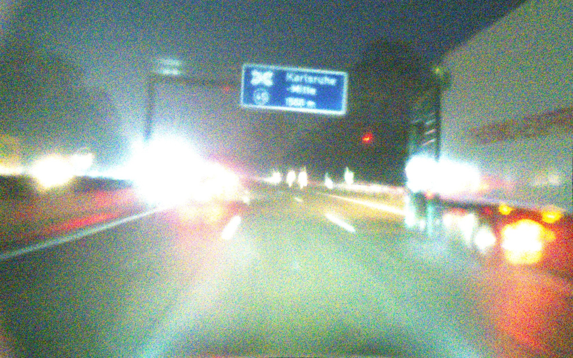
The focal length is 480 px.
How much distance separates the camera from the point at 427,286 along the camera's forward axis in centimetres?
691

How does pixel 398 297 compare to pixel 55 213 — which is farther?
pixel 55 213

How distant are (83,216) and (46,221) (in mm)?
2616

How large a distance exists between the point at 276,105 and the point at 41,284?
23792 mm

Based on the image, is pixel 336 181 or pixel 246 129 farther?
pixel 336 181

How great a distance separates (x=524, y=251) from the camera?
756 cm

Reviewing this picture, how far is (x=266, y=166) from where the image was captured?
30.1 metres

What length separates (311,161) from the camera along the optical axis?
30.2 metres

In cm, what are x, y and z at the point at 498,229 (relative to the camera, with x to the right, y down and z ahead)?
(346, 86, 806)

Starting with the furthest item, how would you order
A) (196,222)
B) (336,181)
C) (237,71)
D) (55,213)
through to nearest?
(336,181) → (237,71) → (196,222) → (55,213)

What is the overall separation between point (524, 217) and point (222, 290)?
14.9ft

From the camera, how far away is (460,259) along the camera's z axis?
8.21m

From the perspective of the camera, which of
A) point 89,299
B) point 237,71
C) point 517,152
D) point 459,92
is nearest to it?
point 89,299

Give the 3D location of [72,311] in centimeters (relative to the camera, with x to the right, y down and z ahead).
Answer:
(-253, 149, 557)

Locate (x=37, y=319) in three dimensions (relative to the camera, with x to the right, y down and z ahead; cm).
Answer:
(-280, 150, 531)

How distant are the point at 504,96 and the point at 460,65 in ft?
7.86

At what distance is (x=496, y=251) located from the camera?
7795 millimetres

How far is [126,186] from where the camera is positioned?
24.0m

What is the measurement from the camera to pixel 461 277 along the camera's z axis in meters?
7.56

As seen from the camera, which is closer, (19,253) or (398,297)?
(398,297)

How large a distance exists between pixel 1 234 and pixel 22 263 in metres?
3.21

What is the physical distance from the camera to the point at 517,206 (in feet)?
24.3

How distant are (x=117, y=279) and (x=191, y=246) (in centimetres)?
366
